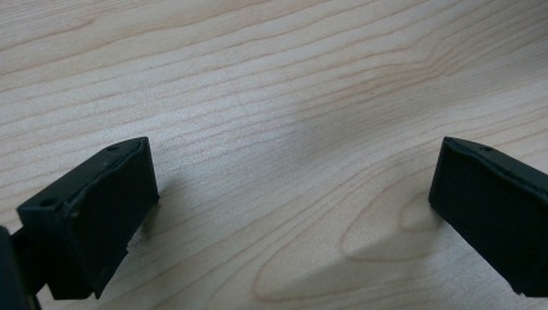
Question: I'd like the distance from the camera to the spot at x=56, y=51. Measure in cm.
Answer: Approximately 12.0 centimeters

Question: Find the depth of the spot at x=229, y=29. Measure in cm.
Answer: Approximately 12.6 centimeters

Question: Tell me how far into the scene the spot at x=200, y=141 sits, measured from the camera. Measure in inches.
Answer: Approximately 4.1 inches

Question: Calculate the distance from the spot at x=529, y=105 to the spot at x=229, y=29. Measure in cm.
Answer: Approximately 12.9 centimeters

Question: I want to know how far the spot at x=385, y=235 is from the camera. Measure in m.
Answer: Approximately 0.092 meters

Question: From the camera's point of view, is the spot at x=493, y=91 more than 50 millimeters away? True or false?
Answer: True

